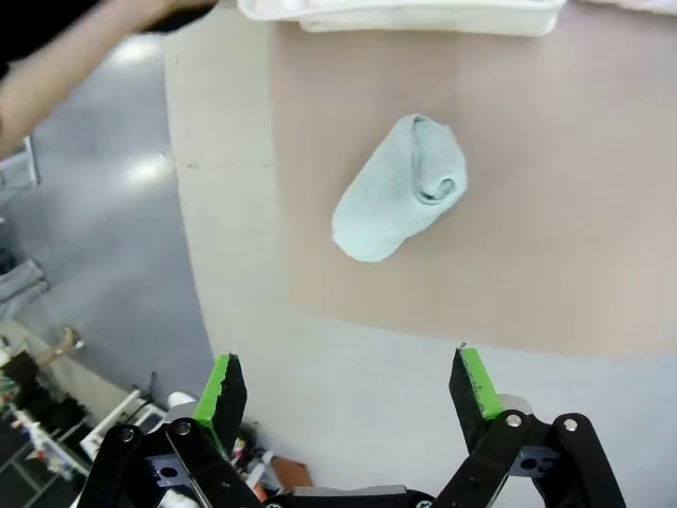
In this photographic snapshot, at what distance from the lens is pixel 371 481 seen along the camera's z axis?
7.114ft

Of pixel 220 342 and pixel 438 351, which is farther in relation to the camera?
pixel 220 342

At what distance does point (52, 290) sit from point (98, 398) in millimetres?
1365

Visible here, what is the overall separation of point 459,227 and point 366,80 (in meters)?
0.20

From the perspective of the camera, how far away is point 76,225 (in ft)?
7.50

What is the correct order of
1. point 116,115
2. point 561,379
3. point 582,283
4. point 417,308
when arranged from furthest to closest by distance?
point 116,115, point 561,379, point 417,308, point 582,283

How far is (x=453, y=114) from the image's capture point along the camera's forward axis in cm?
37.8

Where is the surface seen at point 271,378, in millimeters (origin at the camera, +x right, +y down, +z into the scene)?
(-357, 662, 2010)

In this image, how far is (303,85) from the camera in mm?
422

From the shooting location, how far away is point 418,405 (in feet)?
5.63

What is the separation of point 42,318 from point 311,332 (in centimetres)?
346.4

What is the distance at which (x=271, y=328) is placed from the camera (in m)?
1.84

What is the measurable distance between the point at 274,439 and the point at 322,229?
2228 millimetres

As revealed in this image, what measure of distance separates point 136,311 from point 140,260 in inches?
17.70

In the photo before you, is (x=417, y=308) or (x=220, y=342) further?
(x=220, y=342)

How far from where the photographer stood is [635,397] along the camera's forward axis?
1.25 meters

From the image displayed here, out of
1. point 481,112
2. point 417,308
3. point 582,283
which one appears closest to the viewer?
point 481,112

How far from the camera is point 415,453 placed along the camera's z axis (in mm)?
1886

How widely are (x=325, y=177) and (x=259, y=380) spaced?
183.4cm

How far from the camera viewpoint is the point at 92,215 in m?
2.14

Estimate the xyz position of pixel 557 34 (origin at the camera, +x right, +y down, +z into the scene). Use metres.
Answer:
(0.227, -0.228, 0.298)

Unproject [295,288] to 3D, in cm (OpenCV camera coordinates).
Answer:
(-5.9, 4.5, 55.5)

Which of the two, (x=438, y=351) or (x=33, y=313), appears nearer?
(x=438, y=351)
